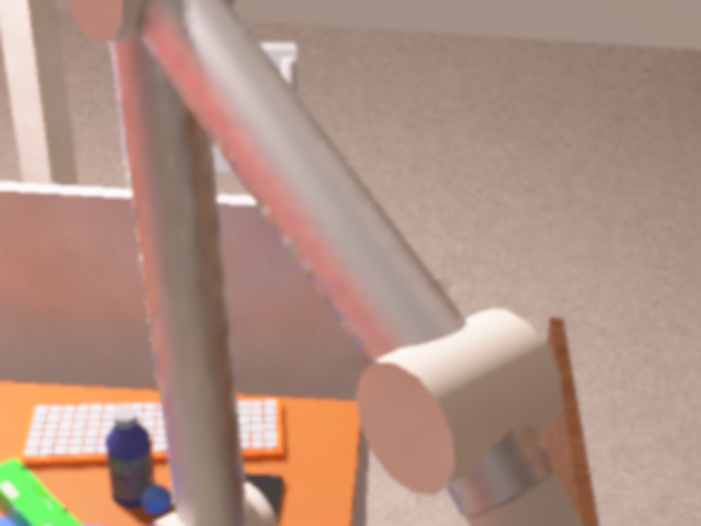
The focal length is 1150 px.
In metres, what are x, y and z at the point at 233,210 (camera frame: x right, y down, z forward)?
(-0.170, -0.075, 1.707)

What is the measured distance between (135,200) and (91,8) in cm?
16.6

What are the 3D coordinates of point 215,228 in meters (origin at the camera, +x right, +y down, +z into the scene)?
(-0.119, -0.030, 1.040)

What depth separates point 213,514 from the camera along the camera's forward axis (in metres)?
1.146

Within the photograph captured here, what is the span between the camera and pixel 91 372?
6.115 ft

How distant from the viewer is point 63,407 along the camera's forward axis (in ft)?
5.485

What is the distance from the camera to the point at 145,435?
147.7cm

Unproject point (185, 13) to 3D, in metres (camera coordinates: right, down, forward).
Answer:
(-0.123, -0.186, 0.893)

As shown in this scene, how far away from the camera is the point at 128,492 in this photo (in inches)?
58.63

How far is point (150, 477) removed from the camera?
1.499m

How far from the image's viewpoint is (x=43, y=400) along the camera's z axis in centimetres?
171.0

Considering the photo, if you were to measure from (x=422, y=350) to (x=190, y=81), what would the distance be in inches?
11.25

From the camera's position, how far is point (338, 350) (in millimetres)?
1813

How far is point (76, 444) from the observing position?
1592 mm
